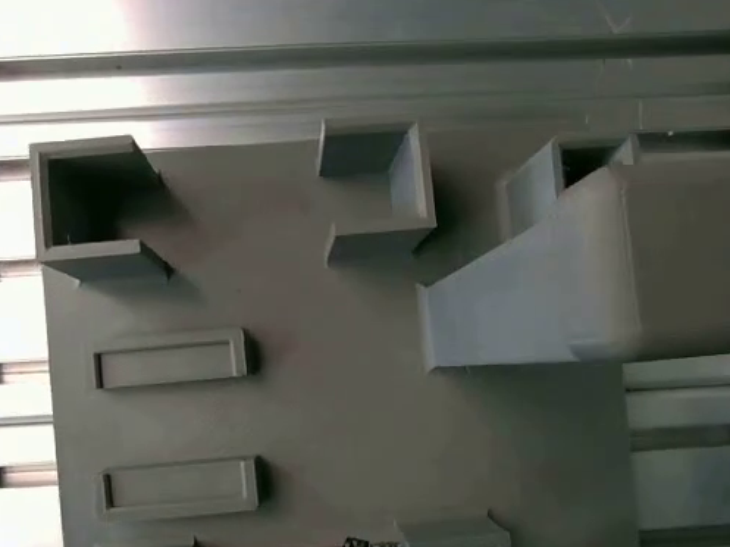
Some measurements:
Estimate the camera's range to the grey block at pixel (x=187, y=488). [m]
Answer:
Its depth is about 0.207 metres.
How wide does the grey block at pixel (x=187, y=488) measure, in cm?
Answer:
I'd say 1.9 centimetres.
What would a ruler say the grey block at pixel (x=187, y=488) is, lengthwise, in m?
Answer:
around 0.055 metres
